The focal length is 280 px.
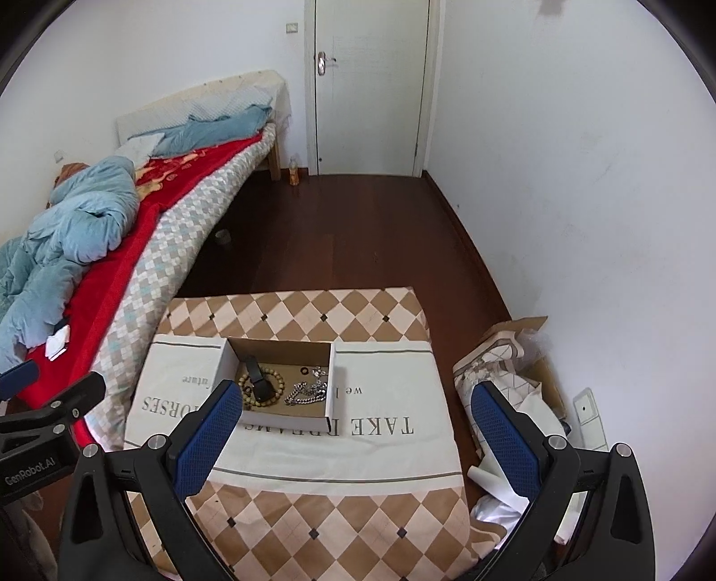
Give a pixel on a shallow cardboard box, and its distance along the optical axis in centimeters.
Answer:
[305,418], 33.3 centimeters

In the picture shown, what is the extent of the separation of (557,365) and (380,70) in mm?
2035

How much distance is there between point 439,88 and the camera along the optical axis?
145.5 centimetres

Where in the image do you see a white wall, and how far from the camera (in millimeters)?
(582, 224), 571 millimeters

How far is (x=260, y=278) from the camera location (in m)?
1.24

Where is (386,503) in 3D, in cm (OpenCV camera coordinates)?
(4.3, 27.7, 30.8)

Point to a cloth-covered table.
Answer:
(385, 447)

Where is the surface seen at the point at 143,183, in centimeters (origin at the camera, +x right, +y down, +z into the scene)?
(-114.3, -64.6, 105.1)

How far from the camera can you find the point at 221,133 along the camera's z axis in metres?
1.35

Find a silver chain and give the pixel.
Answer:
[307, 393]

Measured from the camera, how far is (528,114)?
0.69m

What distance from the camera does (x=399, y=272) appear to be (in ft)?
4.23

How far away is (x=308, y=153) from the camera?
1.92m

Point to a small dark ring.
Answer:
[303, 370]

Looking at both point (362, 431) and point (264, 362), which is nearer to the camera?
point (362, 431)

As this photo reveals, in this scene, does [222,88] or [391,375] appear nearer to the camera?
[391,375]

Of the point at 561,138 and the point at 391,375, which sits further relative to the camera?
the point at 561,138

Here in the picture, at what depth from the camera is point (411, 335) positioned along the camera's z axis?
0.51 meters

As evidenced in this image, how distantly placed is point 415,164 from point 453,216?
77.0cm

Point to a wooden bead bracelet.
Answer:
(275,393)

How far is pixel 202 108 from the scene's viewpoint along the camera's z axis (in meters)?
1.41

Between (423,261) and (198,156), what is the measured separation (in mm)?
1398

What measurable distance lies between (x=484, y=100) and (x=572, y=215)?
2.663 feet
